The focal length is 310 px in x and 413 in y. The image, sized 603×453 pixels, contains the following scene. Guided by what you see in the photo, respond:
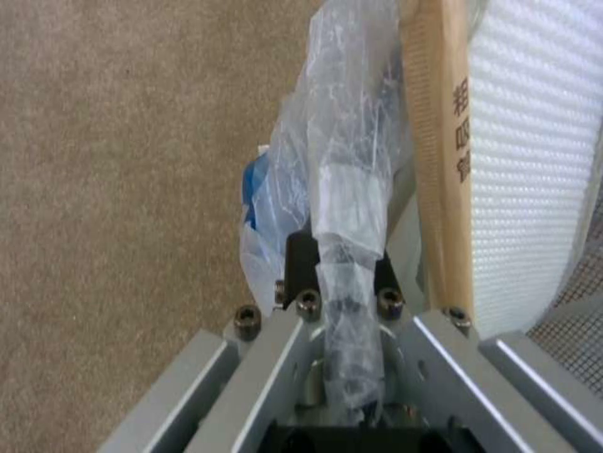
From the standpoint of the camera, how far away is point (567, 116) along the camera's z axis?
15.0cm

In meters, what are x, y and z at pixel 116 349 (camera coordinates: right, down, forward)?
(-0.199, 0.098, 0.328)

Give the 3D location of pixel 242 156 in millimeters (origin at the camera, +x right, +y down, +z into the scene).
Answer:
(-80, -74, 419)

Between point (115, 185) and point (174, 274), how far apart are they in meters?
0.113

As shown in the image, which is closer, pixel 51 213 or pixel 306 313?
pixel 306 313

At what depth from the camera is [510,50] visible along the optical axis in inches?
4.93

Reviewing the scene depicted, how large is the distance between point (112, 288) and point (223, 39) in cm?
31.0

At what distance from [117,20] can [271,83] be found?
0.231 meters

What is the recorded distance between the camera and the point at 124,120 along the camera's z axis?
0.399 metres

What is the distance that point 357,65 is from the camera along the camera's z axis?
11.7 centimetres

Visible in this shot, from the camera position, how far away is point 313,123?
0.388 feet

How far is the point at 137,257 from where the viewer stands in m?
0.357

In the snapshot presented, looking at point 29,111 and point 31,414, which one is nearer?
point 31,414

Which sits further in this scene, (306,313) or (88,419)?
(88,419)

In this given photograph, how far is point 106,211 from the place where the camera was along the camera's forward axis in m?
0.364

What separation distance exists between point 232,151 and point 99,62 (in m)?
0.204

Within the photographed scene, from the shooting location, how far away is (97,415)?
30.9cm

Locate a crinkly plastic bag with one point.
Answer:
(339, 145)
